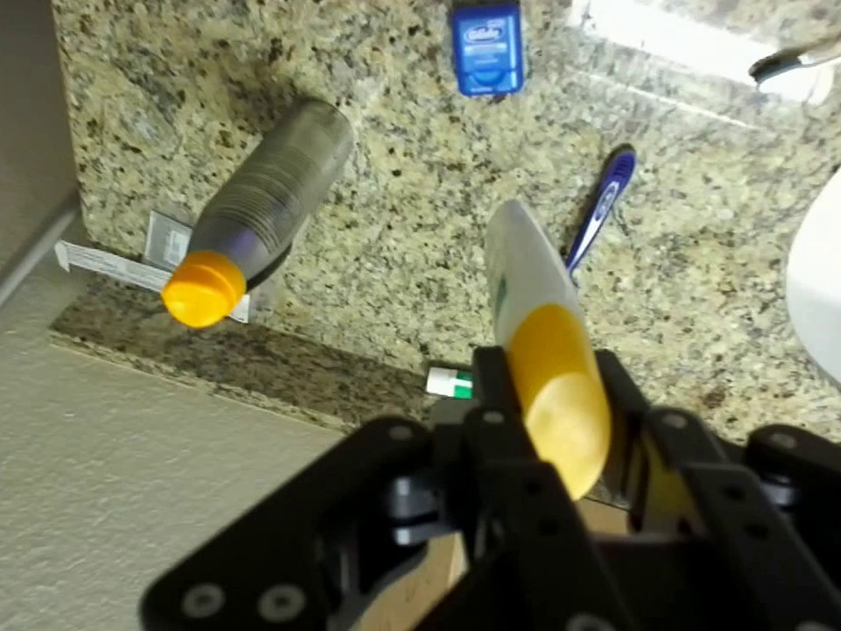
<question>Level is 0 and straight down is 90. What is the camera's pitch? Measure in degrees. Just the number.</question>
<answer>47</answer>
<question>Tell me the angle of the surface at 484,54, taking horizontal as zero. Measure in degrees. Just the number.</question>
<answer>6</answer>
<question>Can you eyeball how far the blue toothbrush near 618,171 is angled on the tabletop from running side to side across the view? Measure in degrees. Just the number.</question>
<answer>77</answer>
